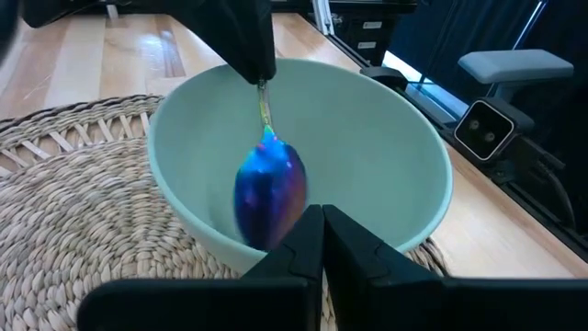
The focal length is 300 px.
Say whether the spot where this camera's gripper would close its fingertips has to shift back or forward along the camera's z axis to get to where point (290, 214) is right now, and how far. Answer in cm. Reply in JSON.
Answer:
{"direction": "forward", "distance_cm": 4.8}

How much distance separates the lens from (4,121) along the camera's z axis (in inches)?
9.49

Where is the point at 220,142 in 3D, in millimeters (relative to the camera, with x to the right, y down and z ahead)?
(-49, -16, 192)

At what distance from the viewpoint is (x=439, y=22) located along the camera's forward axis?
207.9 centimetres

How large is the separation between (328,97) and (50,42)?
381 mm

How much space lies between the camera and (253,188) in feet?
0.496

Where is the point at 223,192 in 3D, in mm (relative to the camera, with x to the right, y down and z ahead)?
(-47, 16, 194)

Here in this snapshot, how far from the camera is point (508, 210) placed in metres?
0.242

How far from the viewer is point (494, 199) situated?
0.817ft

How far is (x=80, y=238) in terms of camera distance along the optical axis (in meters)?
0.178

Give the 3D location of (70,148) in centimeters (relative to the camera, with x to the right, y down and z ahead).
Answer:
(-17.9, -1.6, 23.3)

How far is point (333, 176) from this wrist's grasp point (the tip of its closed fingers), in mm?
100

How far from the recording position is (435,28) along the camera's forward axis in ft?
6.932

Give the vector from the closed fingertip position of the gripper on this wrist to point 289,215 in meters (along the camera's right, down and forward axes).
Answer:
(-0.014, 0.006, 0.047)

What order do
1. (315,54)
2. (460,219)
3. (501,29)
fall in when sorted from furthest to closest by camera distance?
(501,29)
(315,54)
(460,219)

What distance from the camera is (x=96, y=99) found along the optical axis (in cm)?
29.0

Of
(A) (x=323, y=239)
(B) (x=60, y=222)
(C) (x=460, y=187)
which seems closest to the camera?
(A) (x=323, y=239)

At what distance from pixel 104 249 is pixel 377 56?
0.658m

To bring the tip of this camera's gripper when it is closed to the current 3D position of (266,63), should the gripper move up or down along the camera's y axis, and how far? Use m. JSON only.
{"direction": "up", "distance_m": 0.079}

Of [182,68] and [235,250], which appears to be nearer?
[235,250]

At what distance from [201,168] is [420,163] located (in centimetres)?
12.5

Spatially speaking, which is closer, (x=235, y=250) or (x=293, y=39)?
(x=235, y=250)

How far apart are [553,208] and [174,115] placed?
0.965 feet

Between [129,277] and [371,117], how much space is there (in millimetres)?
172

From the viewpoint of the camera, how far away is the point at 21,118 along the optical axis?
0.809ft

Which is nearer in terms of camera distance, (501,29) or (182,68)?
(182,68)

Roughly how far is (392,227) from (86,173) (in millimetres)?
215
